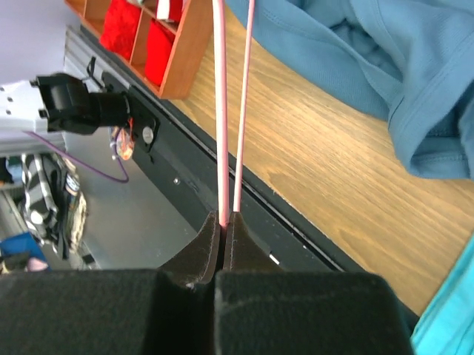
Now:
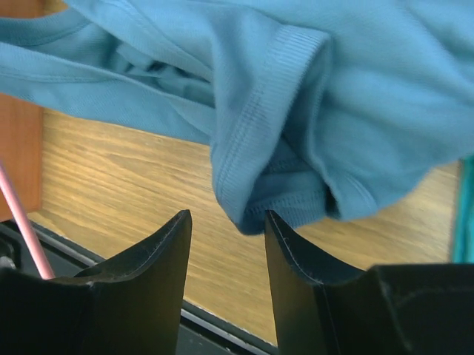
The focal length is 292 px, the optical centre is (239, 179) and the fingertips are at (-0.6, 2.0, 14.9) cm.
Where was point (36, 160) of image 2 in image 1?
[197, 62]
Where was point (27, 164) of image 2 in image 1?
[191, 63]
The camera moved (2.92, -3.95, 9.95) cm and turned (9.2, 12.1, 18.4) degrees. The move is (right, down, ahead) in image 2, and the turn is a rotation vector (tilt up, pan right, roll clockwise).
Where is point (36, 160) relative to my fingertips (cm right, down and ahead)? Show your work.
Same point in image 1: (197, 62)
Lens distortion: small
Corrected for the turn = (197, 62) rotated by (-9.2, -12.1, -18.4) degrees = (107, 136)
Disparity in x = 107 - 36 = 71 px
Pixels from centre = 107 - 239 = -132 px
Depth = (focal length * move right - pixels from centre * move ahead) / disparity = (292 * 2.92 - (-132) * 9.95) / 71 = (852.64 - (-1313.4)) / 71 = 2166.04 / 71 = 30.5 cm
Right of the camera: about -21.5 cm
Down from the camera: about -1.9 cm
Offset = (right, down, depth) - fingertips = (-21.5, -1.9, 30.5) - (-0.6, 2.0, 14.9) = (-20.9, -3.9, 15.6) cm
If I closed now, would that point be between the fingertips? no
